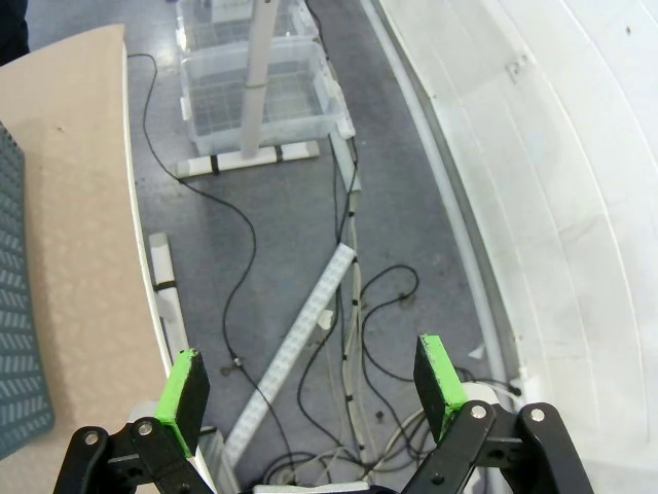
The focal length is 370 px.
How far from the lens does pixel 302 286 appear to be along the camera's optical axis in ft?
3.969

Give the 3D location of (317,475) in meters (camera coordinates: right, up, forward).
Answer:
(-0.038, -0.707, 1.073)

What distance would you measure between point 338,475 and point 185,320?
0.708 m

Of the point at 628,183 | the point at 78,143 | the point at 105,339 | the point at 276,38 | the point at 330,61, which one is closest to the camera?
the point at 105,339

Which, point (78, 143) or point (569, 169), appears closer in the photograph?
point (78, 143)

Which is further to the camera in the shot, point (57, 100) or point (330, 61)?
point (330, 61)

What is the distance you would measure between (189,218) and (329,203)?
0.481 meters

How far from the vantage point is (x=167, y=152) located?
121.3 cm

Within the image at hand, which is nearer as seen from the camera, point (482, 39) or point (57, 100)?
point (57, 100)

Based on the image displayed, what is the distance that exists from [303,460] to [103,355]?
1000mm

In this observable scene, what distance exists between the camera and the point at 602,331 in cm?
85.5

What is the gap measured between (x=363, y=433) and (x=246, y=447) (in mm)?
382

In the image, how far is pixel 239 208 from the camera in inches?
48.16

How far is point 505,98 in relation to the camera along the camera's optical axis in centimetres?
103.8

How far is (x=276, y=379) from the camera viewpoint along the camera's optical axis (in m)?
1.121

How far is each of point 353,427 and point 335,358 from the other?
0.239 meters

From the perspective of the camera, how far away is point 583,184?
845mm

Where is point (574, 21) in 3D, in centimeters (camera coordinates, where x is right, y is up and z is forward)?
(64.9, 62.5, 69.0)

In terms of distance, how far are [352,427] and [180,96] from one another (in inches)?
52.94

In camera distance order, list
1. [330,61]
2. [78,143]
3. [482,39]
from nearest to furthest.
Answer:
[78,143] → [482,39] → [330,61]

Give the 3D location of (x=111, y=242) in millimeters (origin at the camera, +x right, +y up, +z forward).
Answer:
(-186, 13, 283)

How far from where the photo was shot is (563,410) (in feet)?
3.342

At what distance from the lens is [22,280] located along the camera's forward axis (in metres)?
0.244
